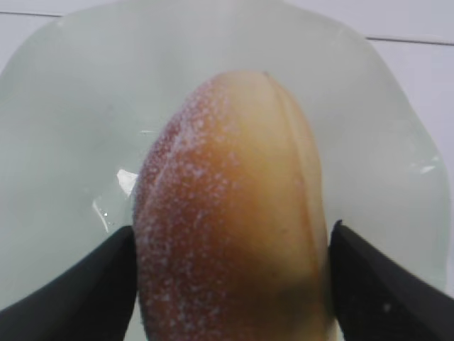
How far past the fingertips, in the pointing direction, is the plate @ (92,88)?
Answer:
Approx. 6.6 cm.
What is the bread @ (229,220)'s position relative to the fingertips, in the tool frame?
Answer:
Left 0.2 cm, up 2.4 cm, back 2.0 cm.
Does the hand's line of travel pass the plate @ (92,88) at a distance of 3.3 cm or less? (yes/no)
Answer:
No.
